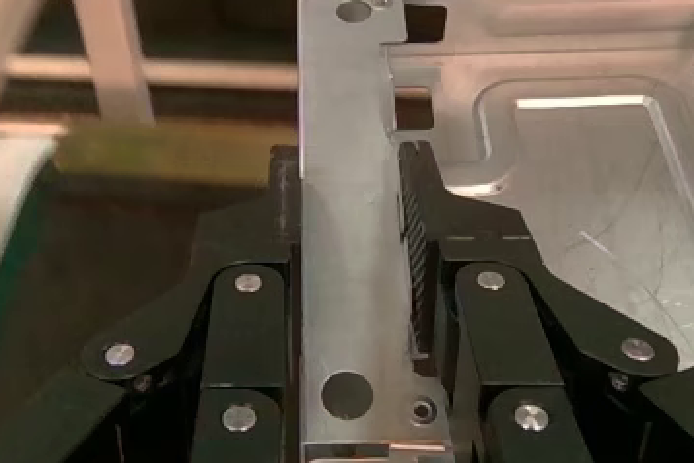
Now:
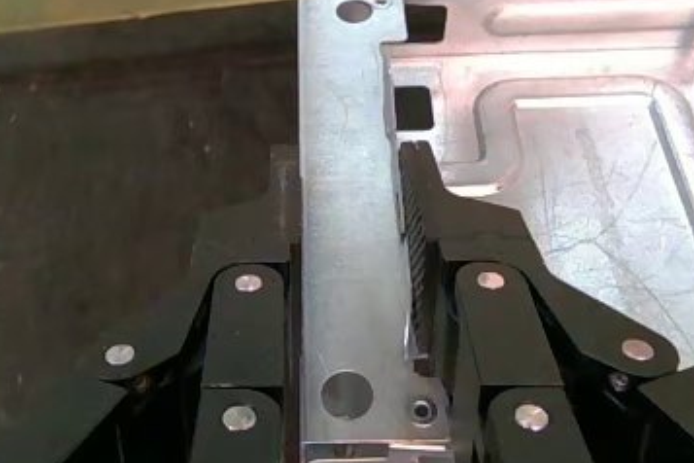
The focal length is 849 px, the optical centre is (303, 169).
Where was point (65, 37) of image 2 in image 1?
[170, 184]
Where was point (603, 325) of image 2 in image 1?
on the gripper
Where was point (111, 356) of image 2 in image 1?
on the gripper
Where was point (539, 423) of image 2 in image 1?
on the gripper
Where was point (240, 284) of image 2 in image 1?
on the gripper
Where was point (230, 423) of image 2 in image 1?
on the gripper
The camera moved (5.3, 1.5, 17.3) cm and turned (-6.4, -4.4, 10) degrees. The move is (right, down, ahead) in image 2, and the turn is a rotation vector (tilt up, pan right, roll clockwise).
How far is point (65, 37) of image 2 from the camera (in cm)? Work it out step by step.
Same point in image 1: (170, 184)
Lens distortion: small
With the camera's turn undone = (170, 184) rotated by (6.4, 4.4, -10) degrees = (232, 107)
Shift in x = 232 − 65 = 167 px
Pixels from centre = 232 − 303 = -71 px
Depth = (focal length × move right − pixels from centre × move ahead) ÷ shift = (849 × 5.3 − (-71) × 17.3) ÷ 167 = (4499.7 − (-1228.3)) ÷ 167 = 5728 ÷ 167 = 34.3 cm
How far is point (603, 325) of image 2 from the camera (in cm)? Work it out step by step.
Same point in image 1: it moves with the camera, so can't triangulate
Depth ≈ 11.2 cm
